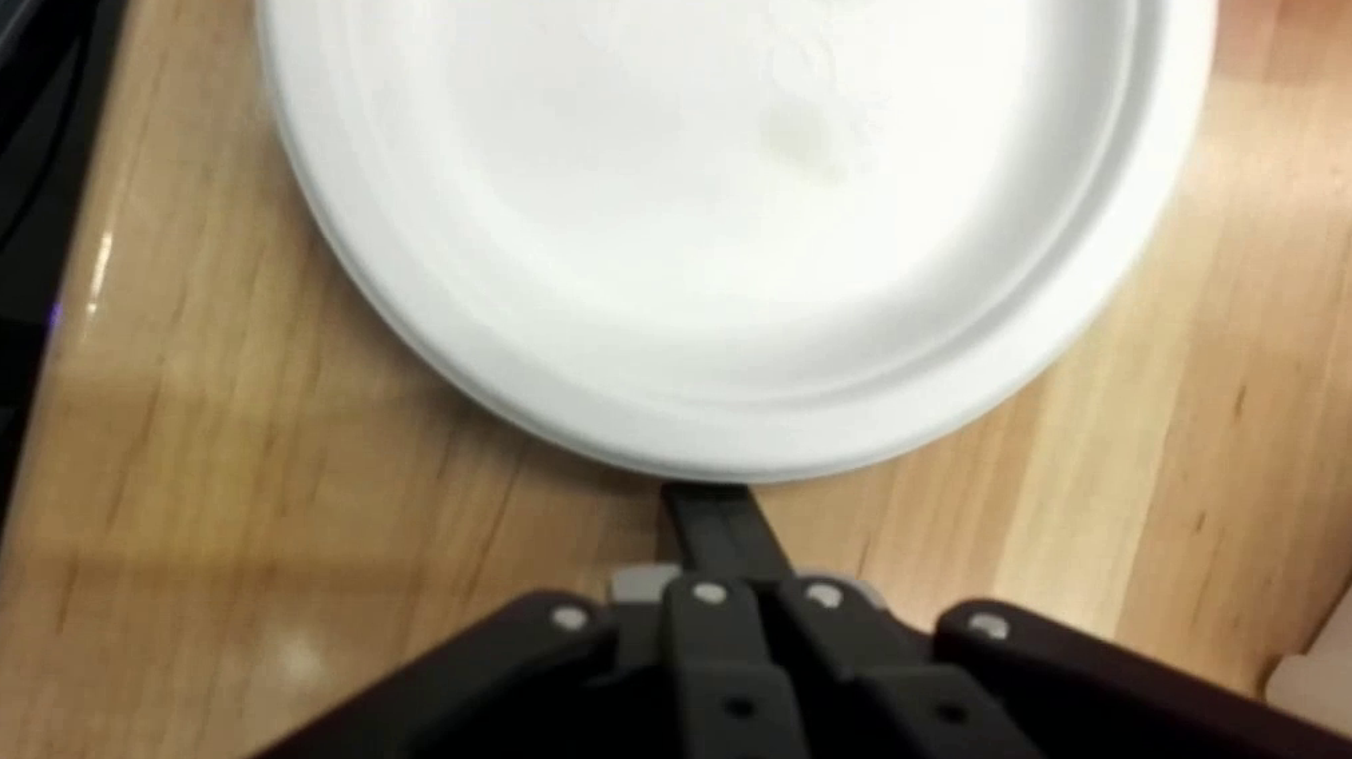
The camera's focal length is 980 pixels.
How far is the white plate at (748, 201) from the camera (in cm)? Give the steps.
Physical size ~ 13.8 cm
Edge pixels: (316, 221), (1157, 221)
Size in pixels = 1157 - 316 = 841 px
Distance = focal length * physical size / size in pixels = 980 * 13.8 / 841 = 16.1 cm
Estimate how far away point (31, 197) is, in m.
1.043
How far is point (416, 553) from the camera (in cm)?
17.6
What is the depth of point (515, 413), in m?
0.159
